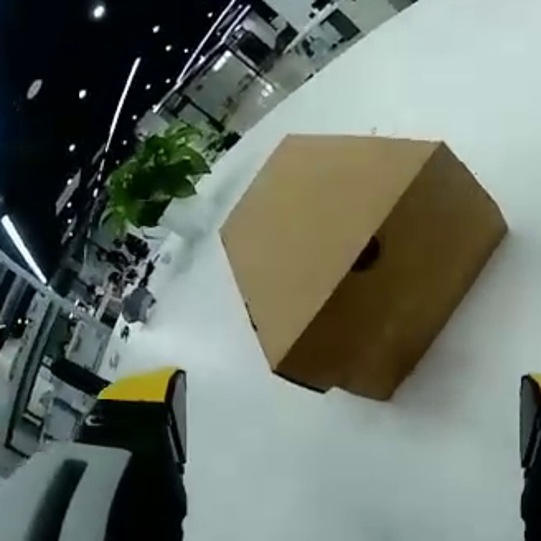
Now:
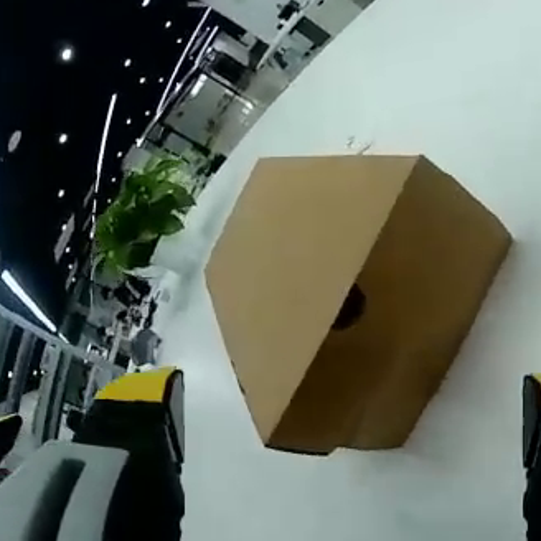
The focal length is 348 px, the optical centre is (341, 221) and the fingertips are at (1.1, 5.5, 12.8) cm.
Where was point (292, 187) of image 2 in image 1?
[317, 159]
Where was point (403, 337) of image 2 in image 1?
[400, 300]
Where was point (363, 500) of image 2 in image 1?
[352, 441]
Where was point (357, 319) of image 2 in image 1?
[371, 268]
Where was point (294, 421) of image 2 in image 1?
[300, 356]
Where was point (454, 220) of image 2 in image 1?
[461, 203]
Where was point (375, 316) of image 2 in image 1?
[381, 276]
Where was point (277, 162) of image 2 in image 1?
[304, 138]
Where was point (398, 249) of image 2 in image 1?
[408, 221]
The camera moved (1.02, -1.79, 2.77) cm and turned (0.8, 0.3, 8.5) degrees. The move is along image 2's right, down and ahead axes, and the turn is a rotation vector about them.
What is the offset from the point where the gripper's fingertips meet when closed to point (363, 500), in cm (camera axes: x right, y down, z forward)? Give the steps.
In image 1: (352, 441)
Lens distortion: too large to triangulate
Depth ≈ 17.6 cm
Right of the camera ≈ 1.5 cm
Down from the camera ≈ 18.6 cm
Offset = (right, down, depth) - fingertips = (1.5, 18.6, 17.6) - (1.1, 5.5, 12.8) = (0.4, 13.1, 4.8) cm
Between the fingers? no
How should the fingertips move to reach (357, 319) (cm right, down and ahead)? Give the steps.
In image 1: (371, 268)
Lens distortion: small
With the camera's turn undone = (371, 268) rotated by (-0.8, -0.3, -8.5) degrees = (376, 268)
Parallax in y = 268 - 319 = -51 px
Pixels from centre = 268 - 221 = 47 px
Depth = (focal length * move down - pixels from centre * move ahead) / parallax = (348 * (-1.79) - 47 * 2.77) / (-51) = (-622.92 - 130.19) / (-51) = -753.11 / (-51) = 14.8 cm
Right of the camera = (x - centre x) * depth / focal length = (357 - 341) * 14.8 / 348 = 0.7 cm
Down from the camera = (y - centre y) * depth / focal length = (319 - 221) * 14.8 / 348 = 4.2 cm
Offset = (right, down, depth) - fingertips = (0.7, 4.2, 14.8) - (1.1, 5.5, 12.8) = (-0.4, -1.3, 2.0) cm
Between the fingers? no
